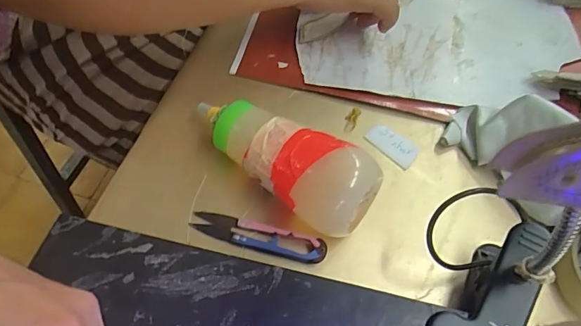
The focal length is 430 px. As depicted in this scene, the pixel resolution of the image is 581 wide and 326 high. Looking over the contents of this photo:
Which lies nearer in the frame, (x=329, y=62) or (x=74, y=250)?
(x=74, y=250)

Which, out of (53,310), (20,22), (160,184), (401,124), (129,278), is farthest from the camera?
(20,22)

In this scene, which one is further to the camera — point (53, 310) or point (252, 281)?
point (252, 281)

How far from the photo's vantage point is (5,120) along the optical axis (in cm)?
78.3

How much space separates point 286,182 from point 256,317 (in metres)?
0.091

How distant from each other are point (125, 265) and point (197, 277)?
47mm

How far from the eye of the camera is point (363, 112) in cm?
39.8

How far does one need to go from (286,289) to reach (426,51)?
0.300 m

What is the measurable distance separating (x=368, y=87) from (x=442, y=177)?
4.33 inches

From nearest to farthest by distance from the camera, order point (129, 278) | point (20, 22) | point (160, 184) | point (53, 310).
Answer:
point (53, 310) < point (129, 278) < point (160, 184) < point (20, 22)

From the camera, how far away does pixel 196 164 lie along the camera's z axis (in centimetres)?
34.9

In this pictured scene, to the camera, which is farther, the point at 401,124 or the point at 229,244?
the point at 401,124

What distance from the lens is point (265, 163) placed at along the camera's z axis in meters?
0.307

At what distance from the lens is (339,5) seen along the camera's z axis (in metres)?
0.378

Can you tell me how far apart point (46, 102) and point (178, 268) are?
1.039 ft

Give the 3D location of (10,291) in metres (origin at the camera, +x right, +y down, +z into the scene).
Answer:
(-0.129, 0.059, 0.199)

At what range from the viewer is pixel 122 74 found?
18.96 inches

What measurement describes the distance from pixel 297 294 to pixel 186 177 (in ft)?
0.433

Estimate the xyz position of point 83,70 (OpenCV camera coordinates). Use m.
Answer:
(-0.224, -0.100, 0.469)

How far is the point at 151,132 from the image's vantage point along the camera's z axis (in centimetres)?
36.8

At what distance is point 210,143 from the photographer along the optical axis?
1.174 feet

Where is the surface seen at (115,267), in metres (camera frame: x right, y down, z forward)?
(-0.112, 0.066, 0.276)

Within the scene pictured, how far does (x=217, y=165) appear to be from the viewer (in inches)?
13.75
